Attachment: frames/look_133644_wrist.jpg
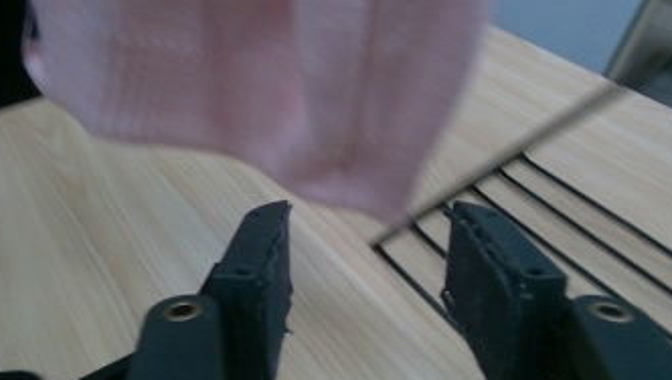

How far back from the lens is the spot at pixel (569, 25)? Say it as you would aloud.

One hundred thirty-three centimetres

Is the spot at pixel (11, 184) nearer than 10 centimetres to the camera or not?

Nope

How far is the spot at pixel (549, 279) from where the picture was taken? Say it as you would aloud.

Seven centimetres

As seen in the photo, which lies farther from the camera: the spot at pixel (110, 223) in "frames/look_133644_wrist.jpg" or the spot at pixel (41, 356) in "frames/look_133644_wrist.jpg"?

The spot at pixel (110, 223) in "frames/look_133644_wrist.jpg"

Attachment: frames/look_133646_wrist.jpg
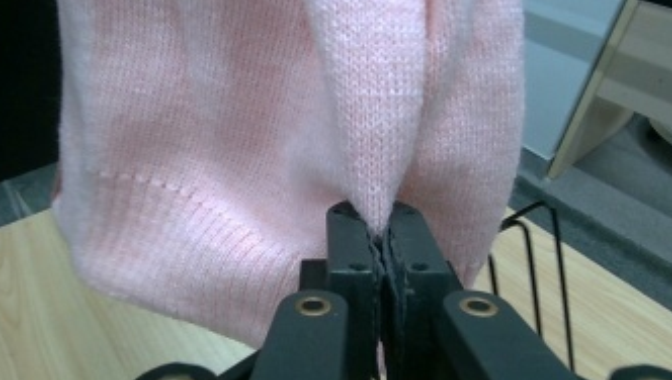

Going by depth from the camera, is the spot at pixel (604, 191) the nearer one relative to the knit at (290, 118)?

Nope

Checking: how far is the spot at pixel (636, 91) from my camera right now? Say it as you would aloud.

One hundred twenty centimetres

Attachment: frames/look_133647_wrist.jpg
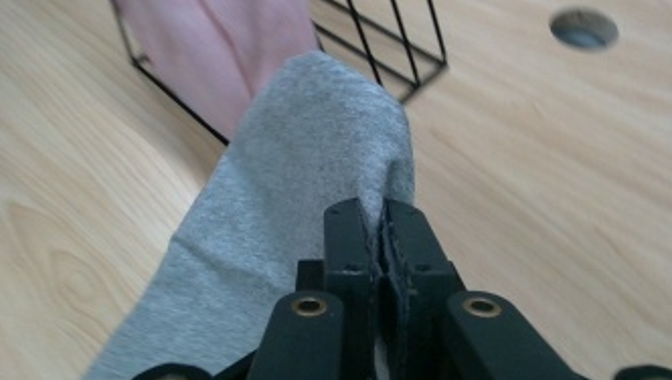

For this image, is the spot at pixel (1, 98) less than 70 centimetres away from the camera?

Yep

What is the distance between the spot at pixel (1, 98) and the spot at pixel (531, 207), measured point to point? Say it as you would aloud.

Forty centimetres

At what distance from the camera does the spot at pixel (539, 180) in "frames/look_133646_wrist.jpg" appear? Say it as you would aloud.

One hundred forty-seven centimetres

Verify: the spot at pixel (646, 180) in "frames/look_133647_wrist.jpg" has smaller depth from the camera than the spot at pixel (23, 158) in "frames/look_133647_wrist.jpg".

Yep

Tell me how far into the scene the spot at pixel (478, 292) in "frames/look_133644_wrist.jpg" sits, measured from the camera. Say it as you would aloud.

Eight centimetres

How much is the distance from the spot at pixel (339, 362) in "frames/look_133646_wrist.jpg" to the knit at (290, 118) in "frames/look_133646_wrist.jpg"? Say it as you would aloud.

Eight centimetres

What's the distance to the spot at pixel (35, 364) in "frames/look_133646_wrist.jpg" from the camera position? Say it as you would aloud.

Thirty-four centimetres

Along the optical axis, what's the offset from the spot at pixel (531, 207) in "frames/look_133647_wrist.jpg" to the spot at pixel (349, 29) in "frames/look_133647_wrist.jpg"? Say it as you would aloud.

Ten centimetres

